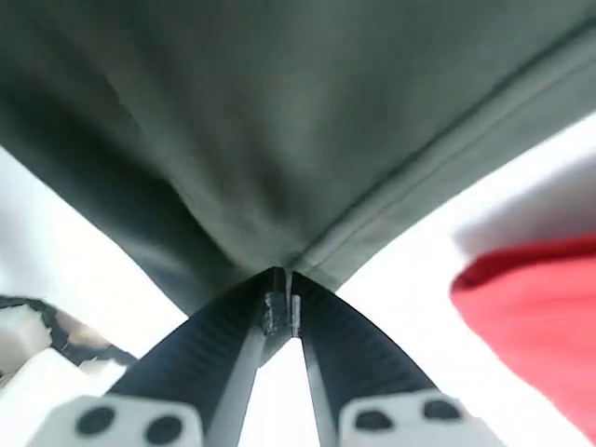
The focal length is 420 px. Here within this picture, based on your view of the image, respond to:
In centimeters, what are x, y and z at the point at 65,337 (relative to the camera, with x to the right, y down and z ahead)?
(-13.6, 6.4, 23.8)

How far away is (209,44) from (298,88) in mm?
26

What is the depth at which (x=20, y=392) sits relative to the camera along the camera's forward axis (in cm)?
20.9

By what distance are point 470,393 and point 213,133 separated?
139 millimetres

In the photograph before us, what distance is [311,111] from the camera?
11.3 cm

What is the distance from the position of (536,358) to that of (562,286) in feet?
0.094

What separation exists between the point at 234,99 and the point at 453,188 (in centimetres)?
6.6

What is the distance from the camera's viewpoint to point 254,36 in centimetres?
10.6

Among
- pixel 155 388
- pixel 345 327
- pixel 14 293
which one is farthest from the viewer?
pixel 14 293

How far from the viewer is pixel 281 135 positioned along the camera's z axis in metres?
0.119

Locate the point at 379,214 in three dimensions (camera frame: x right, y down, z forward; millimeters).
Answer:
(22, -3, 126)

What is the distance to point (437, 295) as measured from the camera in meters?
0.143

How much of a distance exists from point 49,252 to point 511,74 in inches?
7.69

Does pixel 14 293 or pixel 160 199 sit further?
pixel 14 293

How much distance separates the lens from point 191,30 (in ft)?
0.359

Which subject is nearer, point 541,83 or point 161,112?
point 541,83

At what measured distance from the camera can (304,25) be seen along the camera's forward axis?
10.1 centimetres

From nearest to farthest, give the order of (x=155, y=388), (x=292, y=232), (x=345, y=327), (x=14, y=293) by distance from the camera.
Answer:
(x=155, y=388)
(x=345, y=327)
(x=292, y=232)
(x=14, y=293)

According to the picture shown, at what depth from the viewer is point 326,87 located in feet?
0.355

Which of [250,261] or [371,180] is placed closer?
[371,180]

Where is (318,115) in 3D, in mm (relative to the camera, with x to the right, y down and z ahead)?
(3, -29, 113)

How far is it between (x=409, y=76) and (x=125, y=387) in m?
0.093

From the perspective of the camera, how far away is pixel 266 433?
23.5 centimetres
